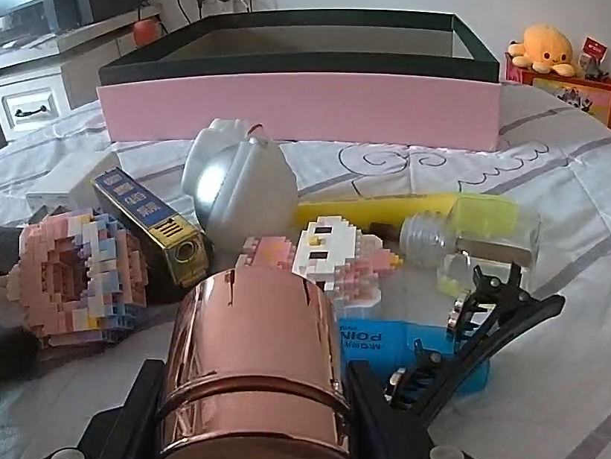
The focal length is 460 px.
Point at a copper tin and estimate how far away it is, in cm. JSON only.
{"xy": [255, 407], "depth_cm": 8.3}
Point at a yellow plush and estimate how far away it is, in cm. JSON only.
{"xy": [545, 48], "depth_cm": 91.5}
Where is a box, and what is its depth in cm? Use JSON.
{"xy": [598, 98], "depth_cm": 91.5}
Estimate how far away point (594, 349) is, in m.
0.128
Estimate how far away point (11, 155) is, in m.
0.341
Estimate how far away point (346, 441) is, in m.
0.084
